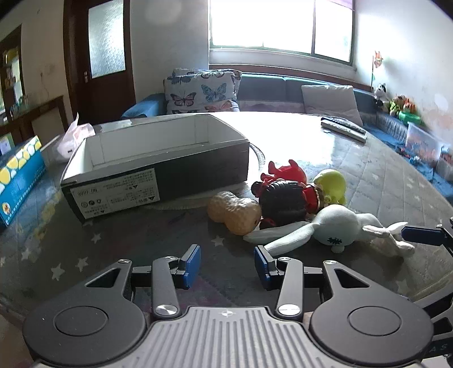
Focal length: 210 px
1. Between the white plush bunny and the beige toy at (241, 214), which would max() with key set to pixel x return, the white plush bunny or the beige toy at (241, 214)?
the white plush bunny
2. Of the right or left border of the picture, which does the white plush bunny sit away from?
left
